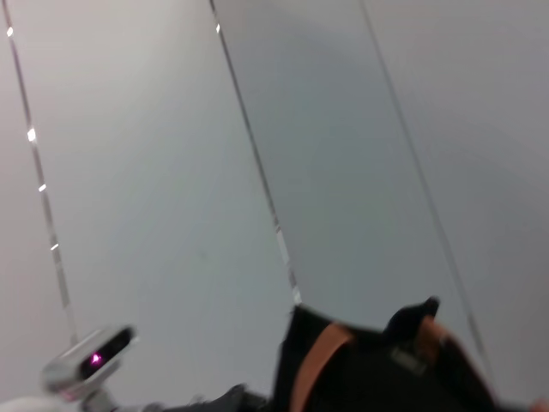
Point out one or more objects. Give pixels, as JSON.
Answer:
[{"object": "bag", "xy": [377, 378]}, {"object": "purple light", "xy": [94, 358]}]

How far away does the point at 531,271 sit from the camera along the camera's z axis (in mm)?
653

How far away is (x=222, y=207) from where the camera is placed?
3.188 feet

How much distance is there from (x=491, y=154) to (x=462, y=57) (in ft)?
0.438

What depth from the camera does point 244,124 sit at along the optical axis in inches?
40.32

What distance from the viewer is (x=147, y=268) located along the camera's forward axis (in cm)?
89.1

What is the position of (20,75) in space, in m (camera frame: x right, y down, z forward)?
(-0.435, -0.221, 0.878)

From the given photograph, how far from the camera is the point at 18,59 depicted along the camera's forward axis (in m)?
0.881

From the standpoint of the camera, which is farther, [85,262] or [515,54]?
[85,262]

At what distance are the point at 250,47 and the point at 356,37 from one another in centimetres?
26.2

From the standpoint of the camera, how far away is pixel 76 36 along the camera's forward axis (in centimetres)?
92.0

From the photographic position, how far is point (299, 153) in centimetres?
93.4

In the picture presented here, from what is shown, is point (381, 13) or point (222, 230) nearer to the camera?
point (381, 13)

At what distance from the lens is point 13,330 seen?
0.786m

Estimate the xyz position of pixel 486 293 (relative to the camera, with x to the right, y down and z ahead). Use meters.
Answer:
(0.275, 0.116, 0.699)

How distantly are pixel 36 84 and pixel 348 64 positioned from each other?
1.707 ft

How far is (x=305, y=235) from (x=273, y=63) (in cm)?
32.4
